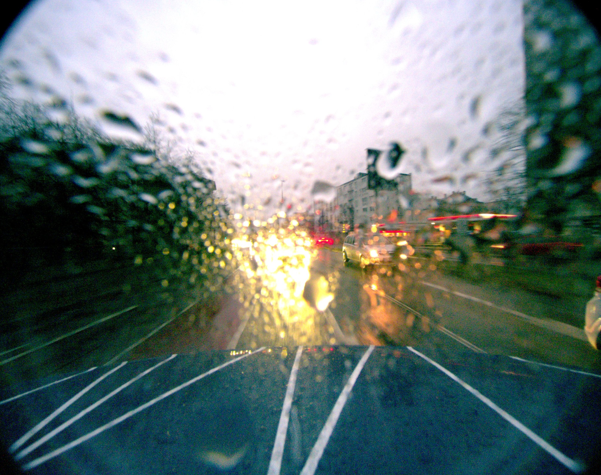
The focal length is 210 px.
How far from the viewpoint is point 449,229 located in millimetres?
10548

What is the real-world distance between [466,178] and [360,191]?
52.0m

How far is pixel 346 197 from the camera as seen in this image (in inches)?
2625

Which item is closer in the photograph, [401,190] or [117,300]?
[117,300]

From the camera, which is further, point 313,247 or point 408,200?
point 313,247

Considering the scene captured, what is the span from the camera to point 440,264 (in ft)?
35.0

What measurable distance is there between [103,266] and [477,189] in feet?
62.4

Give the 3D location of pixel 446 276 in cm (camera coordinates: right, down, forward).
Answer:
(724, 182, 1055)

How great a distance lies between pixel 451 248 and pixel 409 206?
2.84 meters

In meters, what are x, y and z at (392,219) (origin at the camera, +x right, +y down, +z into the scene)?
(4.98, -1.09, 11.55)

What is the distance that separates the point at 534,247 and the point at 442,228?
844 cm

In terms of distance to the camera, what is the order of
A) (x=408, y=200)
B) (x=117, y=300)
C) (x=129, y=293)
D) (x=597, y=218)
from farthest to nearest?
(x=597, y=218)
(x=408, y=200)
(x=129, y=293)
(x=117, y=300)

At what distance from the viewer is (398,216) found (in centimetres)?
1141

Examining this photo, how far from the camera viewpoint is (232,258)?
1874 centimetres

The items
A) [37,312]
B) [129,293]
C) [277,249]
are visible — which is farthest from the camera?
[277,249]

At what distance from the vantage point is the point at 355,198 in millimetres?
62427

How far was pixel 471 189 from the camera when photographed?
10002 mm

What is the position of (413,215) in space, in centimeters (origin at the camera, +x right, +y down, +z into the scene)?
(589, -126, 1112)

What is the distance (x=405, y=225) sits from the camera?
11111mm

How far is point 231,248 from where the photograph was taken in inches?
1548

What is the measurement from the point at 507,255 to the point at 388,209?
1021 centimetres

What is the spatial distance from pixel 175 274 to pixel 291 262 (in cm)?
605

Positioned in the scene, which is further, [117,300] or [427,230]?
[427,230]
